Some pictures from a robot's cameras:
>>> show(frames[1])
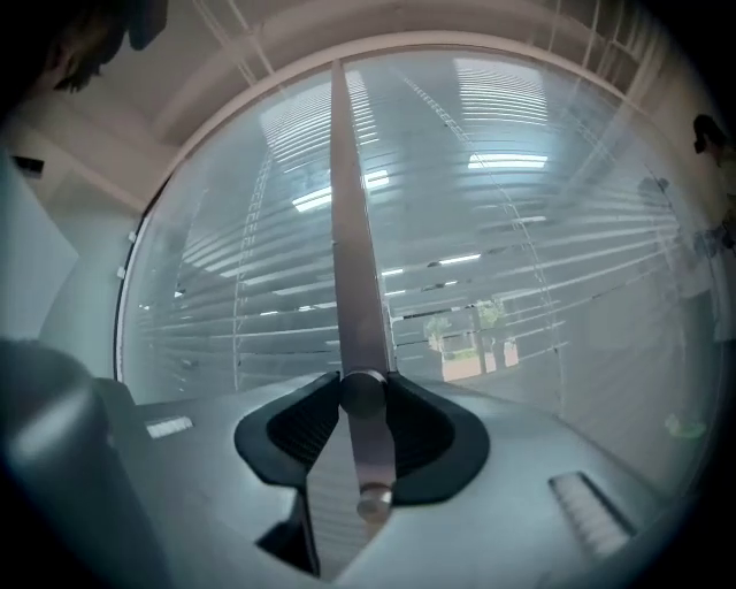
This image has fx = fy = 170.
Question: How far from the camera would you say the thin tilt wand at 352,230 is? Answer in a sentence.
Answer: The distance between the lens and the thin tilt wand at 352,230 is 0.126m.

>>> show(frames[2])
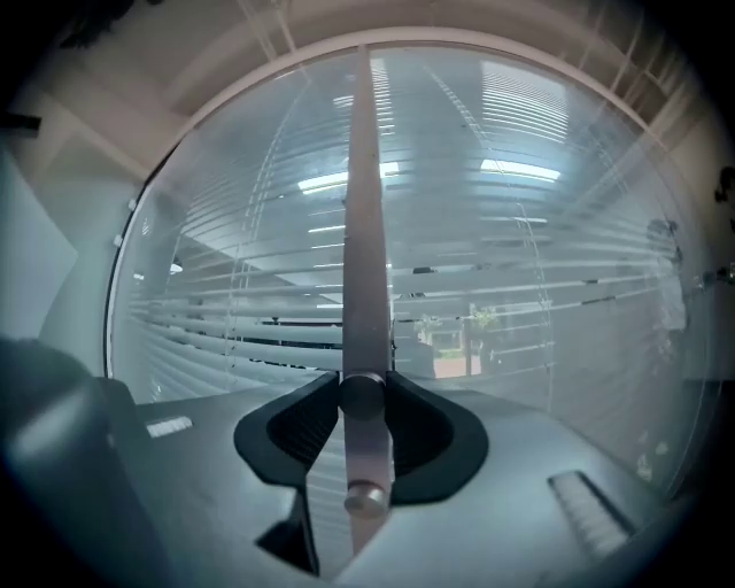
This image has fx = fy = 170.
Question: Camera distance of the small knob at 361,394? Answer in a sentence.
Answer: Relative to the camera, the small knob at 361,394 sits at a depth of 0.105m.

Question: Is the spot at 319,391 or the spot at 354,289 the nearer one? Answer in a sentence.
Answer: Of the spot at 319,391 and the spot at 354,289, the camera is closer to the spot at 319,391.

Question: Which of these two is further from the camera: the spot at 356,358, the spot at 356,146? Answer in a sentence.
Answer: Comparing how far the spot at 356,358 and the spot at 356,146 are from the camera, the farther is the spot at 356,146.

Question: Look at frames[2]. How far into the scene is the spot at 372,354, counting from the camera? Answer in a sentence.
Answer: The spot at 372,354 appears at a camera distance of 0.112m.

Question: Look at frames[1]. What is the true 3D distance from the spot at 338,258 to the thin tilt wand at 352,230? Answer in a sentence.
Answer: A straight line from the spot at 338,258 to the thin tilt wand at 352,230 would be 0.023m long.

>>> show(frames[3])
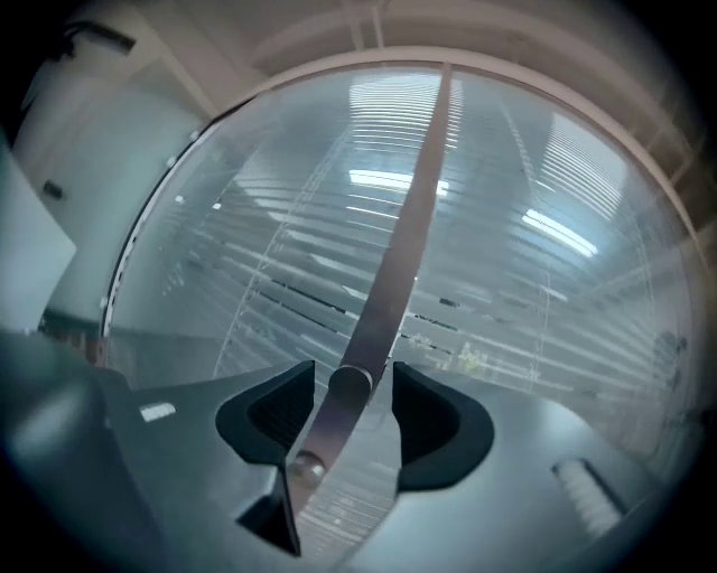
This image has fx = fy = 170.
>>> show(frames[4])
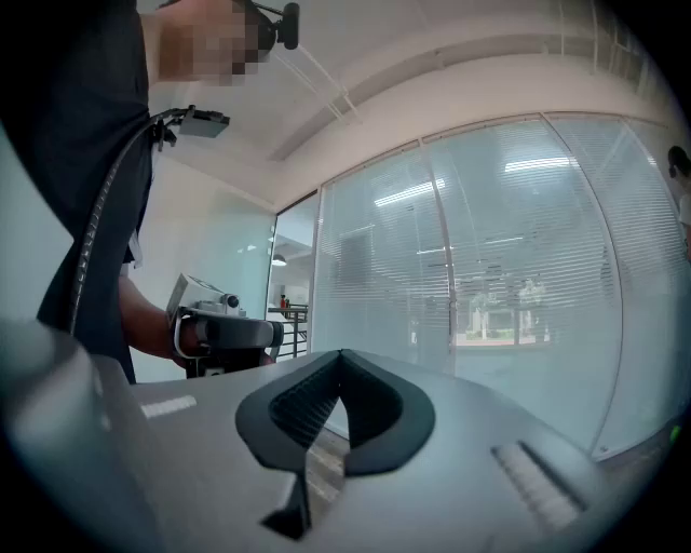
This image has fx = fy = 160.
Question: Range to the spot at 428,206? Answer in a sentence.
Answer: The distance from the camera to the spot at 428,206 comes out to 1.002m.

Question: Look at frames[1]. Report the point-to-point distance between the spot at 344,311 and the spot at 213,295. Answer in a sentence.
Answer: The 3D distance between the spot at 344,311 and the spot at 213,295 comes to 0.253m.

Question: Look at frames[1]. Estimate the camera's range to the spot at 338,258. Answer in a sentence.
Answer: The distance from the camera to the spot at 338,258 is 0.124m.

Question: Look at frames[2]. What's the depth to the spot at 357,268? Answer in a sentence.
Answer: The camera depth at the spot at 357,268 is 0.125m.

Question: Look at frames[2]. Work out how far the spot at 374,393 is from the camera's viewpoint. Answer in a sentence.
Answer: The spot at 374,393 is at a depth of 0.104m.

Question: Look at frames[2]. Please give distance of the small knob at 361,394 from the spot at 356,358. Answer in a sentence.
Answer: The estimated distance from the spot at 356,358 to the small knob at 361,394 is 0.024m.

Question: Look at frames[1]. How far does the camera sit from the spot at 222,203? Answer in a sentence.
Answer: In camera coordinates, the spot at 222,203 has a depth of 0.287m.

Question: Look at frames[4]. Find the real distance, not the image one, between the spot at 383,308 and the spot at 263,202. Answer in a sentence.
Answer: The distance from the spot at 383,308 to the spot at 263,202 is 2.208m.

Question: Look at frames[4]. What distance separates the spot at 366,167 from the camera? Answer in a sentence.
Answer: From the lens, the spot at 366,167 is about 1.428m away.

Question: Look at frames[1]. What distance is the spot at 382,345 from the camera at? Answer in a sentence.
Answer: The distance from the camera to the spot at 382,345 is 0.108m.

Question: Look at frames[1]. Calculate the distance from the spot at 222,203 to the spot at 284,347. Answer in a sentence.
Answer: The vector from the spot at 222,203 to the spot at 284,347 has a length of 0.344m.

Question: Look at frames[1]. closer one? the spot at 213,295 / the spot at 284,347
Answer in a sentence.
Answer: Of the spot at 213,295 and the spot at 284,347, nearest the camera position is the spot at 284,347.

